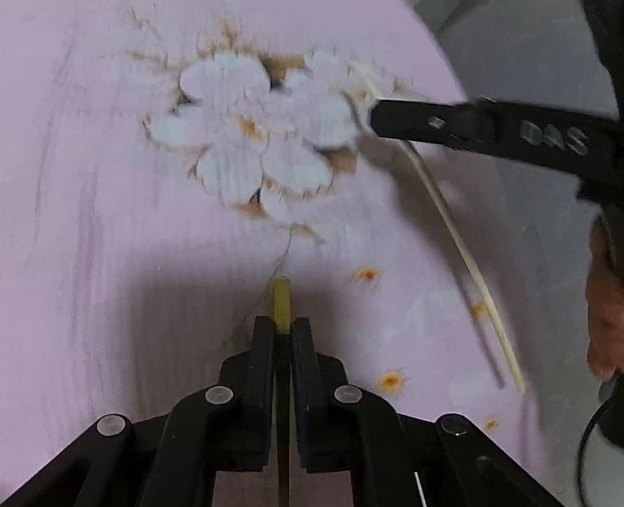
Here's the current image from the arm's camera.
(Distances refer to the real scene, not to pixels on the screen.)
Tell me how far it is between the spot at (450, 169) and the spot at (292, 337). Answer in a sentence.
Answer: Measured point to point, the spot at (450, 169) and the spot at (292, 337) are 157 millimeters apart.
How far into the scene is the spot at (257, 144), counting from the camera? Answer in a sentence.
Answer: By my estimate, the spot at (257, 144) is 161 millimeters from the camera.
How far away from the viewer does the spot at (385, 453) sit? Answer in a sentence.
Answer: The spot at (385, 453) appears at a camera distance of 64 millimeters.
